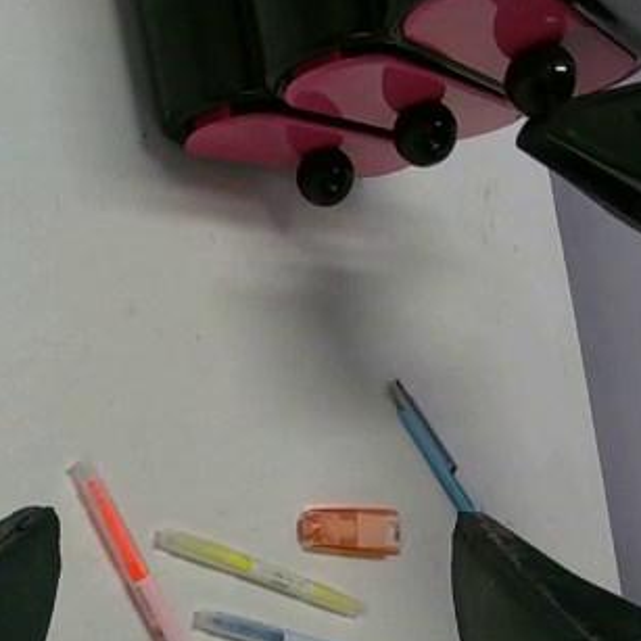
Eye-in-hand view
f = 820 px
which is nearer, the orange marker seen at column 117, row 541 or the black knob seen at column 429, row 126 The orange marker
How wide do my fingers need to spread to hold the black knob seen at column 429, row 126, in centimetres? 3.0 cm
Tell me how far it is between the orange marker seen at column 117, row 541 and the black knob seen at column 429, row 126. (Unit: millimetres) 236 mm
